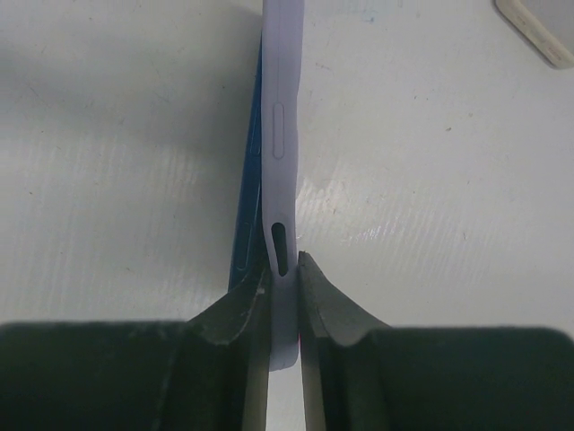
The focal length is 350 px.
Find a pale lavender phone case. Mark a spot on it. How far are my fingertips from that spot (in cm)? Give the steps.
Where the fingertips would meet: pixel (284, 261), depth ≈ 14.9 cm
Pale lavender phone case: pixel (282, 13), depth ≈ 11.1 cm
Forward = object depth − fingertip depth = 11.1 − 14.9 = -3.8 cm
Right of the fingertips ≈ -0.1 cm
Down from the fingertips ≈ -8.3 cm
Distance = √(forward² + right² + down²) = √((-3.8)² + (-0.1)² + (-8.3)²) = 9.1 cm
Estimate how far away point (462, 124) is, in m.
0.21
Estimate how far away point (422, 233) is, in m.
0.22
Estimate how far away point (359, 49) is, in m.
0.19
